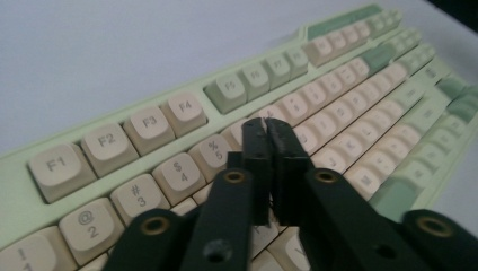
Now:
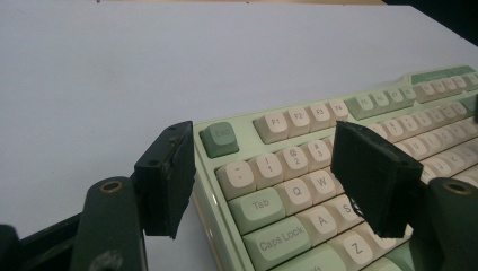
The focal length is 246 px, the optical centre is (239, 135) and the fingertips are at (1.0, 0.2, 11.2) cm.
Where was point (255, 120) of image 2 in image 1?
[28, 163]
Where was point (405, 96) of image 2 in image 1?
[292, 63]
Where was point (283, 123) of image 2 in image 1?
[73, 162]
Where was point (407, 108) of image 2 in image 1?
[298, 79]
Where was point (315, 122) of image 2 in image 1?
[142, 141]
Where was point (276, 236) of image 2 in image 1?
out of view
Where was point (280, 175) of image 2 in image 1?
out of view
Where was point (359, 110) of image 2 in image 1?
[222, 99]
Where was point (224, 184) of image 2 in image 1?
out of view
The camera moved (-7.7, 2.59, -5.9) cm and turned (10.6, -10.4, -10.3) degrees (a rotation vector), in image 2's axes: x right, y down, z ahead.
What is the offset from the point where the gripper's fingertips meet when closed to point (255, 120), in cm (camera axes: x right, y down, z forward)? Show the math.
Match in image 1: (28, 163)
Lens distortion: small
Without the rotation = (28, 163) rotated by (-10.6, 10.4, 10.3) degrees = (87, 173)
Disparity in x = 87 - 255 = -168 px
Pixels from centre = 87 - 239 = -152 px
Depth = (focal length * move right - pixels from centre * move ahead) / disparity = (246 * (-7.7) - (-152) * (-5.9)) / (-168) = (-1894.2 - 896.8) / (-168) = -2791 / (-168) = 16.6 cm
Right of the camera = (x - centre x) * depth / focal length = (255 - 239) * 16.6 / 246 = 1.1 cm
Down from the camera = (y - centre y) * depth / focal length = (120 - 135) * 16.6 / 246 = -1.0 cm
From the fingertips = (right, down, depth) - fingertips = (1.1, -1.0, 16.6) - (1.0, 0.2, 11.2) = (0.1, -1.2, 5.4) cm
Between the fingers? no
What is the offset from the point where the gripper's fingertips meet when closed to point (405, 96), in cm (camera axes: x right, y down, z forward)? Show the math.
Match in image 1: (292, 63)
Lens distortion: small
Without the rotation = (292, 63) rotated by (-10.6, 10.4, 10.3) degrees = (347, 122)
Disparity in x = 347 - 405 = -58 px
Pixels from centre = 347 - 239 = 108 px
Depth = (focal length * move right - pixels from centre * move ahead) / disparity = (246 * (-7.7) - 108 * (-5.9)) / (-58) = (-1894.2 - (-637.2)) / (-58) = -1257 / (-58) = 21.7 cm
Right of the camera ≈ 14.9 cm
Down from the camera ≈ -3.5 cm
From the fingertips = (right, down, depth) - fingertips = (14.9, -3.5, 21.7) - (1.0, 0.2, 11.2) = (13.9, -3.7, 10.5) cm
Between the fingers? no
